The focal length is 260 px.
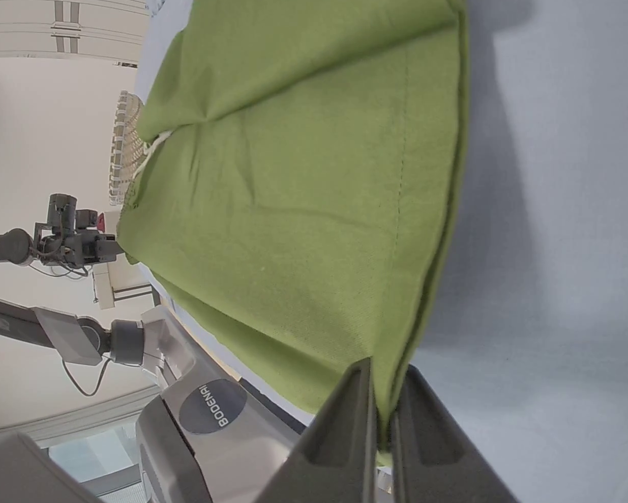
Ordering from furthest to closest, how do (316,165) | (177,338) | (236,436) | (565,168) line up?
1. (177,338)
2. (236,436)
3. (316,165)
4. (565,168)

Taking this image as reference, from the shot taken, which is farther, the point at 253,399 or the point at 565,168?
the point at 253,399

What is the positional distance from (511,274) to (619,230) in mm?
35

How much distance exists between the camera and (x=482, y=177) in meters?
0.07

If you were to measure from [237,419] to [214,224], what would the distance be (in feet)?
0.59

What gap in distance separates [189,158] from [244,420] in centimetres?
24.5

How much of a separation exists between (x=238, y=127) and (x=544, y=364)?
20.8cm

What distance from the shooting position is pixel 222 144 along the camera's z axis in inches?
7.40

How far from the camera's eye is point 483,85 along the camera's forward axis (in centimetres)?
6.3

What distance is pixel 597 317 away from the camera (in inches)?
1.90

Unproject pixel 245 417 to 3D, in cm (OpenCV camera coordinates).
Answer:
(-7.1, 15.7, 23.5)

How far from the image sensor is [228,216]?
18.1cm

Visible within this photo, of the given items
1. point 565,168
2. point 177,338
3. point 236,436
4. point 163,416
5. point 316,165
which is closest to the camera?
point 565,168

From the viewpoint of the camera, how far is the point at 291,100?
0.13 meters

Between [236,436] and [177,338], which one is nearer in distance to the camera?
[236,436]

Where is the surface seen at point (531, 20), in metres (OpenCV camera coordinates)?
(0.064, -0.073, 0.045)

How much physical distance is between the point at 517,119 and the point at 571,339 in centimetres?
7.2

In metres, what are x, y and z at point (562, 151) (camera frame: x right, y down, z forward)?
(0.068, -0.028, 0.049)

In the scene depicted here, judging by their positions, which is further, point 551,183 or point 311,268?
point 311,268

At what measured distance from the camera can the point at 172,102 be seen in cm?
22.1

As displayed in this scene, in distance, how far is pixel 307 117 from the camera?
0.393 ft

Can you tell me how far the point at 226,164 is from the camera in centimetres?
18.3

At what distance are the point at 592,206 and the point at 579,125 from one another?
24 mm
